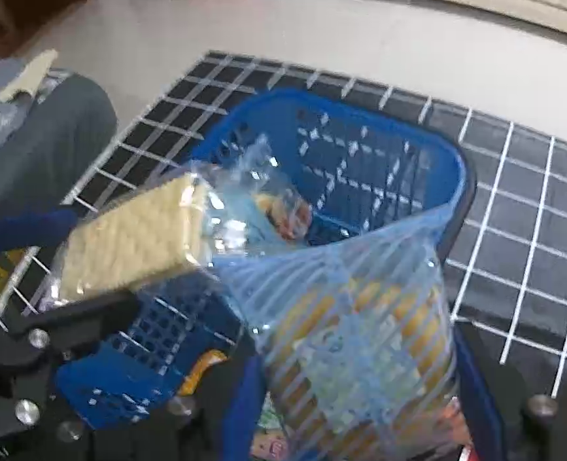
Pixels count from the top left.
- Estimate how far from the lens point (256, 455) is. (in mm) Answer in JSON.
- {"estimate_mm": 259}
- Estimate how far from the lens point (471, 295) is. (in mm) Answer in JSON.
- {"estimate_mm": 304}
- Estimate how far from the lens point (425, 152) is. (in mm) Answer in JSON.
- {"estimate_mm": 244}
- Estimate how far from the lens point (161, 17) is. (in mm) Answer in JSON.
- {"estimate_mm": 1759}
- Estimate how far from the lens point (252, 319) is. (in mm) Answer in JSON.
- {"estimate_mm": 110}
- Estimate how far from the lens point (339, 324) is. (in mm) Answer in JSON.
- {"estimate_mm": 101}
